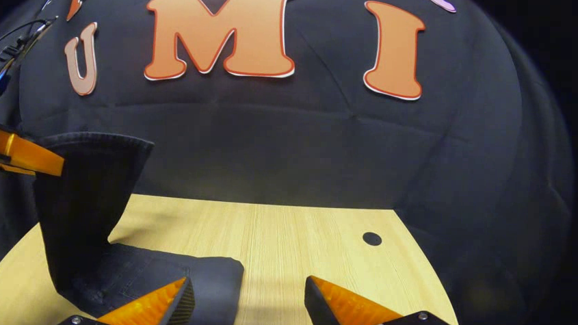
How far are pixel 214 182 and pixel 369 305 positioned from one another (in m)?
0.567

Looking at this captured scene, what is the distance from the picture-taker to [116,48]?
15.40 inches

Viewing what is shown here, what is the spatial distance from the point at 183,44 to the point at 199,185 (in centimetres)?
44.8

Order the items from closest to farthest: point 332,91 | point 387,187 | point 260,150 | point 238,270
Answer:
point 238,270
point 332,91
point 260,150
point 387,187

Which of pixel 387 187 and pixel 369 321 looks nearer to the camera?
pixel 369 321

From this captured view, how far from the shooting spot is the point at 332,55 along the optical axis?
44.6 centimetres

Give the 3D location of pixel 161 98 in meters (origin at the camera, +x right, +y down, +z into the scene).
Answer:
(-0.312, -0.200, 0.473)

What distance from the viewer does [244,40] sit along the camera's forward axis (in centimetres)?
41.9

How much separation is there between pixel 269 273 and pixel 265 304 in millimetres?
82

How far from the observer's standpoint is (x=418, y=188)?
65.6 cm

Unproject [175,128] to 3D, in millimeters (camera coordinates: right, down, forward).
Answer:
(-290, -108, 515)

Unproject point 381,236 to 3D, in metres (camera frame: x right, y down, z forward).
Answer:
(0.273, 0.223, 0.557)

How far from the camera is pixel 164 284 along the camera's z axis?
0.907 feet

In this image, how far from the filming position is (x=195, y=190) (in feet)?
1.990

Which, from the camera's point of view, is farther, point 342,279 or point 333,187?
point 333,187

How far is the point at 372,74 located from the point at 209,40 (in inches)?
15.11

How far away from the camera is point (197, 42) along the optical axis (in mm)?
413

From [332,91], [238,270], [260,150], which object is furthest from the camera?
[260,150]

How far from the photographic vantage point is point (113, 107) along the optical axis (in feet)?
1.549

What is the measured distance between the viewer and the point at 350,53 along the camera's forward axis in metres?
0.445

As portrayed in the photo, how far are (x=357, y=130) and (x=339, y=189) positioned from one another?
0.205 m

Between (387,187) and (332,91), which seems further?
(387,187)

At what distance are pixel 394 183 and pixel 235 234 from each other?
19.85 inches
